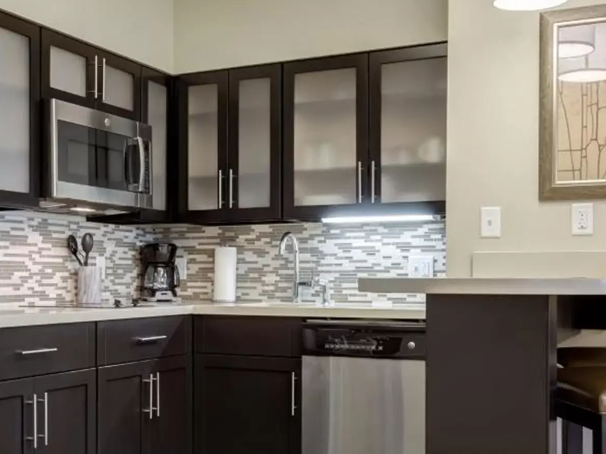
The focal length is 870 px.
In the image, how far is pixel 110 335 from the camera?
11.0 feet

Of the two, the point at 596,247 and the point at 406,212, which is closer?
the point at 596,247

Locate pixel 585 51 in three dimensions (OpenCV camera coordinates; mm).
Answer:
(1029, -642, 3376)

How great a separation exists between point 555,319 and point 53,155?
213 cm

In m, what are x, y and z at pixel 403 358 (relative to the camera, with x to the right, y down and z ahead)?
(0.39, 0.53, 3.53)

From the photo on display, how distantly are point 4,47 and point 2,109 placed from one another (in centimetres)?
25

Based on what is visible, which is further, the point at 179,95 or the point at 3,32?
the point at 179,95

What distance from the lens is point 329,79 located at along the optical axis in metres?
4.13

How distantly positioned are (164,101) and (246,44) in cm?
50

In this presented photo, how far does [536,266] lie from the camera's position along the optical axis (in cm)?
341

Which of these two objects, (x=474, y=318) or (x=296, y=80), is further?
(x=296, y=80)

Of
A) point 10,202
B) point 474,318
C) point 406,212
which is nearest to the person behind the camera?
point 474,318

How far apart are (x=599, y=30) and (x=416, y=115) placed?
858mm

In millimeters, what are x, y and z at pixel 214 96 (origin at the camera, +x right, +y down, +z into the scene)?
(-452, -649, 4369)

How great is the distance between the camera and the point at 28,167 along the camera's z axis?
11.1 ft

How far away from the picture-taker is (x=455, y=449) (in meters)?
2.15

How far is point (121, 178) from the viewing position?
12.7 ft

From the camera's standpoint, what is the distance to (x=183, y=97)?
4.45 meters

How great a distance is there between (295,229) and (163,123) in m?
0.86

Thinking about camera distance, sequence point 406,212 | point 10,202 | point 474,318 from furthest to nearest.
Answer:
point 406,212 → point 10,202 → point 474,318

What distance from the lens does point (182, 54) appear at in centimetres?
454

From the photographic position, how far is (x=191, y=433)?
3.85 m

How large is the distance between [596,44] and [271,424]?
197 centimetres
